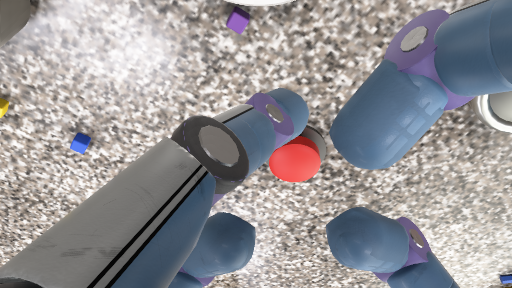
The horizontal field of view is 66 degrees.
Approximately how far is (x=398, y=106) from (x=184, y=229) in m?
0.06

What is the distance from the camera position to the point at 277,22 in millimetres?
361

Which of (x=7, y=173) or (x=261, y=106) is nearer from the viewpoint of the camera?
(x=261, y=106)

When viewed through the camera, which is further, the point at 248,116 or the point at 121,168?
the point at 121,168

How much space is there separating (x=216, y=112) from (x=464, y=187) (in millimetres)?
312

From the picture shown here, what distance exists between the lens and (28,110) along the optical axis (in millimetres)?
434

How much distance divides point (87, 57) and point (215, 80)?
0.13 metres

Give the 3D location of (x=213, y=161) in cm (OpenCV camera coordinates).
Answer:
(-1.0, 0.4, 9.8)

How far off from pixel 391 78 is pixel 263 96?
50mm

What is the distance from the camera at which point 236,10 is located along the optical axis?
1.128ft

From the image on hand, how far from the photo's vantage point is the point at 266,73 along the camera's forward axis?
39.4cm

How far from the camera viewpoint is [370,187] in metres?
0.49

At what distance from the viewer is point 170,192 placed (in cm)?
8.1

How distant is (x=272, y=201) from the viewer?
0.51 m

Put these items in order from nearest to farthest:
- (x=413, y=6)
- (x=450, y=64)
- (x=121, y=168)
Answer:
(x=450, y=64), (x=413, y=6), (x=121, y=168)

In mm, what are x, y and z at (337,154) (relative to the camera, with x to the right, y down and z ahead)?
(94, 12, 456)

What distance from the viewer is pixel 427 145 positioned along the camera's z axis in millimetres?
443

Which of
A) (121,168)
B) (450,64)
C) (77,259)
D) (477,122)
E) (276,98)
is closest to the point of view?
(77,259)

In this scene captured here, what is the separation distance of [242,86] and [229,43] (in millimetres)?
48

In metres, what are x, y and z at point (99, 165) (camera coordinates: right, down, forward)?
(-0.190, 0.026, 0.482)

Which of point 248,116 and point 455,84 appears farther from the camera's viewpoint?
point 248,116

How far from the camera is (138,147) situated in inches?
18.17

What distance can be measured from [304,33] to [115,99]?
20.8 centimetres
